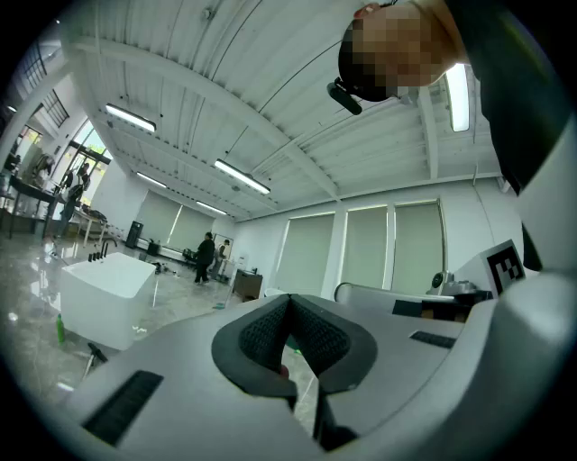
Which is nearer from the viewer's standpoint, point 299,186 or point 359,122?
point 359,122

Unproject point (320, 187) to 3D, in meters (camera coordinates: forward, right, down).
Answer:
(2.798, 0.668, -0.894)

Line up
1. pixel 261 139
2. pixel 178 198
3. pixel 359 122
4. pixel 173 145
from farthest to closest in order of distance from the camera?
1. pixel 178 198
2. pixel 173 145
3. pixel 261 139
4. pixel 359 122

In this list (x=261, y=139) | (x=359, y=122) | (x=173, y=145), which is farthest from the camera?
(x=173, y=145)

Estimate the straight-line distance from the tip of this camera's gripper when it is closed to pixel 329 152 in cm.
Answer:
227.9

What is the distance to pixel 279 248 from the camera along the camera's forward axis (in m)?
3.81

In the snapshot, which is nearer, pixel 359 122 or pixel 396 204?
pixel 359 122

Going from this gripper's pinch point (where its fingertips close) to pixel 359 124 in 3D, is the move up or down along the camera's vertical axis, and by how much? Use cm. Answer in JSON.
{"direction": "up", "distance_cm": 136.2}

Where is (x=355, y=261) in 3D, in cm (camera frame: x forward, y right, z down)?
(232.8, 122.0, 58.9)

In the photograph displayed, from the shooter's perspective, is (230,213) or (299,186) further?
(230,213)

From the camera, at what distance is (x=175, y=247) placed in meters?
4.66

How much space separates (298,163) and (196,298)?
343.0 cm

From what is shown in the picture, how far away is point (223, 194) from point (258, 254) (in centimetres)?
236.4

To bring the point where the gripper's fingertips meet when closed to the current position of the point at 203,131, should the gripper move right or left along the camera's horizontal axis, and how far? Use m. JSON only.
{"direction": "left", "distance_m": 1.488}

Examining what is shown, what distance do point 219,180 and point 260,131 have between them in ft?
6.26

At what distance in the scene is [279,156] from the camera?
2.20 m

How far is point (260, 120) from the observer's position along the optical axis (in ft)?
4.89

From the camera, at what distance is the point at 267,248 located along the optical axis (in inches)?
164.29

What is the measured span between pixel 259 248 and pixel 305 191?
8.111ft

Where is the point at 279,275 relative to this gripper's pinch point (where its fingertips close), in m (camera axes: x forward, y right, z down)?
(3.421, -0.252, 1.189)

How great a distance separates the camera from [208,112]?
1457mm

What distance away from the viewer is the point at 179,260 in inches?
196.39

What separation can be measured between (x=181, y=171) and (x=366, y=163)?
15.304 ft

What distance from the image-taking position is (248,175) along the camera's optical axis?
2.45 metres

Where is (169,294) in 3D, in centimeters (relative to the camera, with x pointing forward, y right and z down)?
(210.0, -242.5, 133.5)

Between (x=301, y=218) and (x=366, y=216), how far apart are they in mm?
1724

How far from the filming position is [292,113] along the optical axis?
142.7 cm
